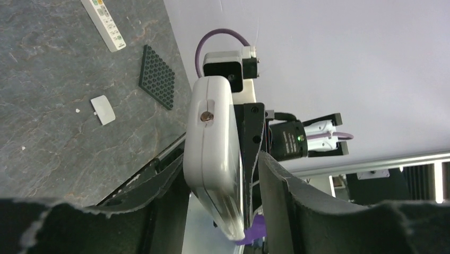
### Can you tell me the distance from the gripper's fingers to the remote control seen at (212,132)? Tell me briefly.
5.9 cm away.

